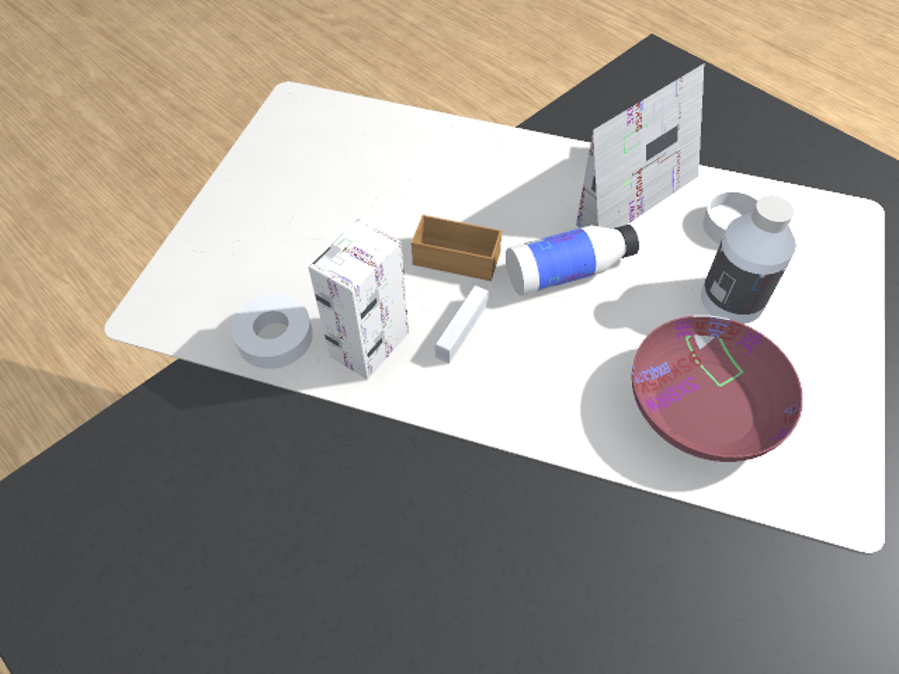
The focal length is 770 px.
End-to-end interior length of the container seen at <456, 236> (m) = 0.076
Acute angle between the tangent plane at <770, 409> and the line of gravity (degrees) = 54
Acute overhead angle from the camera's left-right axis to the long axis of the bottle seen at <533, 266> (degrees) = 19
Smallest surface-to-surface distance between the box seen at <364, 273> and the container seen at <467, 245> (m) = 0.068
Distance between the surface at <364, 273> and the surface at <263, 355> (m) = 0.145
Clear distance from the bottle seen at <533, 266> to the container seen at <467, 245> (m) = 0.009
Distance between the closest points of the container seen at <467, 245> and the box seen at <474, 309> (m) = 0.025
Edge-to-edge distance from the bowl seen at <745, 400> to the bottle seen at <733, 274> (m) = 0.028
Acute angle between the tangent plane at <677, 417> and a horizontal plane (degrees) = 0
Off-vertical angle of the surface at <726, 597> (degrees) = 90
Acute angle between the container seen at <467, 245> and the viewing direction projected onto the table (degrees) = 74
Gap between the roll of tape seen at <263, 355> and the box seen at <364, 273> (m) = 0.023
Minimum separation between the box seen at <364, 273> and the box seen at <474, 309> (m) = 0.034
